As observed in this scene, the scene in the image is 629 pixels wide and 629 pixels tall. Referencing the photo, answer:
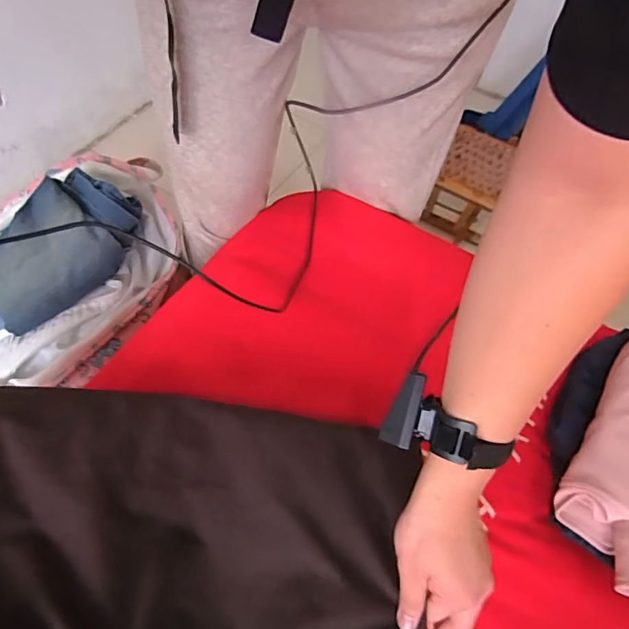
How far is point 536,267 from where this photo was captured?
33.3cm

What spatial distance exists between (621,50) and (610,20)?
0.013m

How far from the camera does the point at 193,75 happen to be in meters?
0.559

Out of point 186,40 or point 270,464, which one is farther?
point 186,40

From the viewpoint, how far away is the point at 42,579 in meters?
0.351

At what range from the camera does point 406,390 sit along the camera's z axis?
41.9cm

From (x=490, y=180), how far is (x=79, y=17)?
132.3 centimetres

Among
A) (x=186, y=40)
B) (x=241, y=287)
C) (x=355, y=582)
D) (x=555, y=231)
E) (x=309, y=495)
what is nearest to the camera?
(x=555, y=231)

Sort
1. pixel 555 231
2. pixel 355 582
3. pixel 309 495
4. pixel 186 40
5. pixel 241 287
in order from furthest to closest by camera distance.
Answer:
pixel 241 287 > pixel 186 40 > pixel 309 495 > pixel 355 582 > pixel 555 231

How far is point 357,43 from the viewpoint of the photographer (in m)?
0.617

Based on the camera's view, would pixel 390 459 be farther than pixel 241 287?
No

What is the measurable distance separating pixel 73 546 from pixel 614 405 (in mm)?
601

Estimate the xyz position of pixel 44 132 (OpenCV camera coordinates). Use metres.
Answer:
(-0.846, -0.557, 1.401)

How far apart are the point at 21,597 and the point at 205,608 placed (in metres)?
0.166

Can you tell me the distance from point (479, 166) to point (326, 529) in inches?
42.73

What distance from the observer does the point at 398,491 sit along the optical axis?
46.8 centimetres

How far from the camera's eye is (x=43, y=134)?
139.9cm

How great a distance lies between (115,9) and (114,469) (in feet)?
5.644

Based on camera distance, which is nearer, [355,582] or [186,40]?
[355,582]

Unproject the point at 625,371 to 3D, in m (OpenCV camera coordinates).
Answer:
(0.360, 0.075, 0.595)

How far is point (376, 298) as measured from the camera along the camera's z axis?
718 mm

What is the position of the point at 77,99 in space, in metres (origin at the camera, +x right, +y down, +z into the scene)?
(-0.781, -0.690, 1.500)

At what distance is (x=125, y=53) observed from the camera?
1671mm
